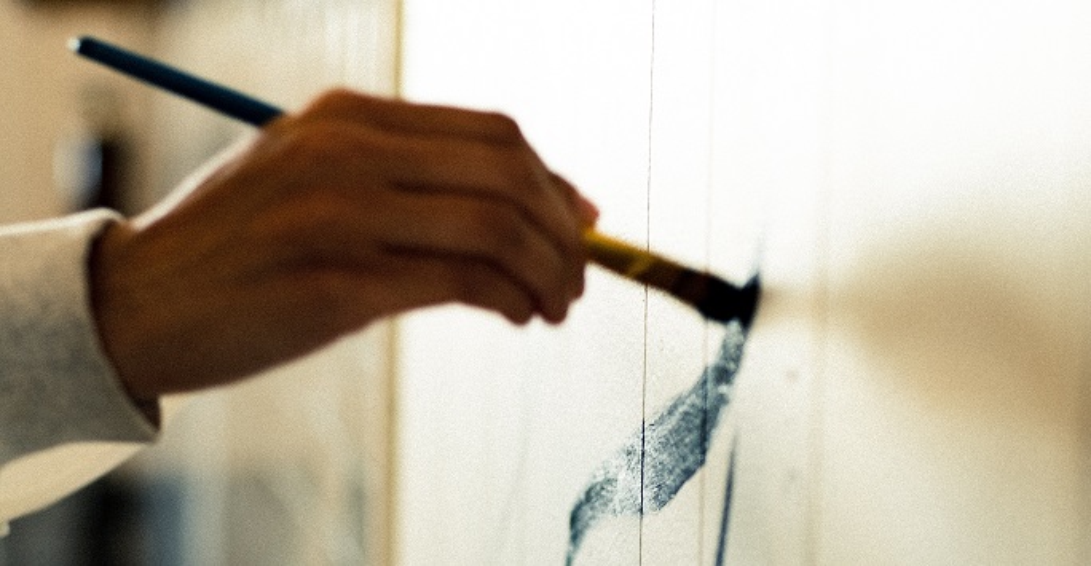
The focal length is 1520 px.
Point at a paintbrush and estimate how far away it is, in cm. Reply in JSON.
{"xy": [597, 243], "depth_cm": 55.5}
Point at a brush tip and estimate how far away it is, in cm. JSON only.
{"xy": [731, 300], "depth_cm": 54.2}
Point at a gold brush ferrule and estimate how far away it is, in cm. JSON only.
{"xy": [634, 262], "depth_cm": 57.5}
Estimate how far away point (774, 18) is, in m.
0.523
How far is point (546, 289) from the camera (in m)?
0.506
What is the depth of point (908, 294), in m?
0.480
